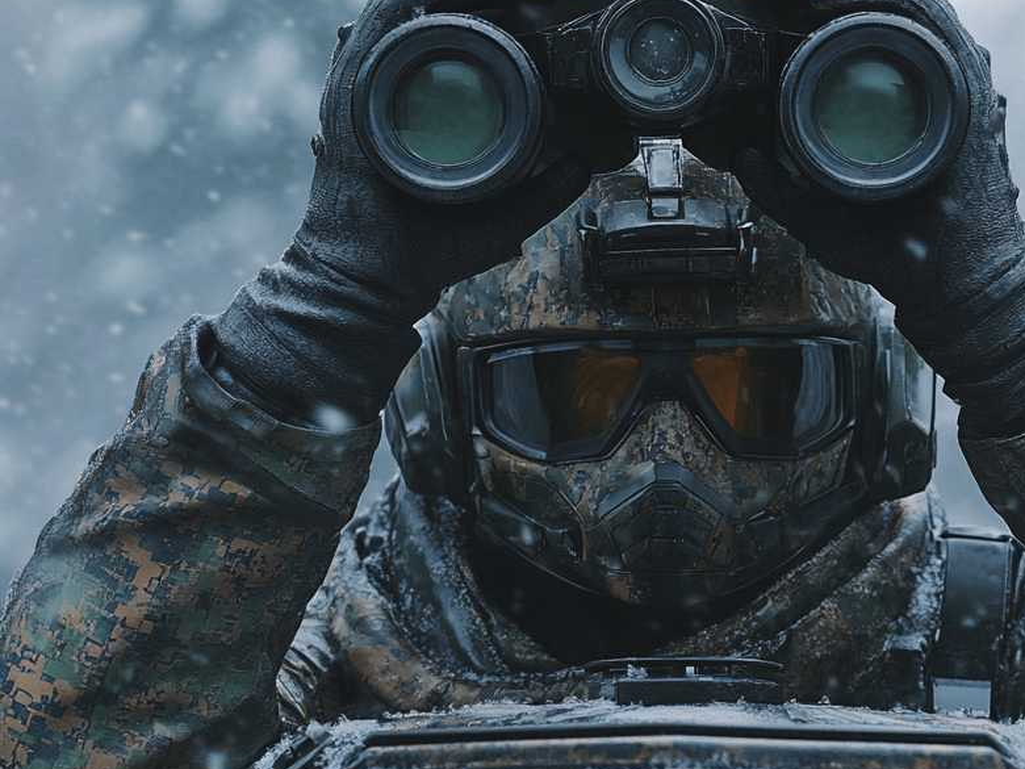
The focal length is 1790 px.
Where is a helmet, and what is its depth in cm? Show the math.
Pixel: (664, 395)
Opposite edges: (393, 395), (931, 395)
Span in pixels = 931 − 393 = 538 px
Real span ≈ 24.7 cm
Depth = focal length × real span / span in pixels = 1790 × 24.7 / 538 = 82.2 cm
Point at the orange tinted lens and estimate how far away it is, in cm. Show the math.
Pixel: (586, 391)
Opposite edges: (553, 437), (619, 351)
Span in pixels = √((619 − 553)² + (437 − 351)²) = 108 px
Real span ≈ 4.9 cm
Depth = focal length × real span / span in pixels = 1790 × 4.9 / 108 = 81.2 cm
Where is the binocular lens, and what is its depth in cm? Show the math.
Pixel: (450, 108)
Opposite edges: (369, 54), (531, 163)
Span in pixels = √((531 − 369)² + (163 − 54)²) = 195 px
Real span ≈ 6.9 cm
Depth = focal length × real span / span in pixels = 1790 × 6.9 / 195 = 63.3 cm
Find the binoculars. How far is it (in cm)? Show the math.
Pixel: (660, 87)
Opposite edges: (358, 87), (966, 87)
Span in pixels = 966 − 358 = 608 px
Real span ≈ 21.5 cm
Depth = focal length × real span / span in pixels = 1790 × 21.5 / 608 = 63.3 cm
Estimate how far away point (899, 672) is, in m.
0.862
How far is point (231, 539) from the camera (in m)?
0.684
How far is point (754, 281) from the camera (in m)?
0.819
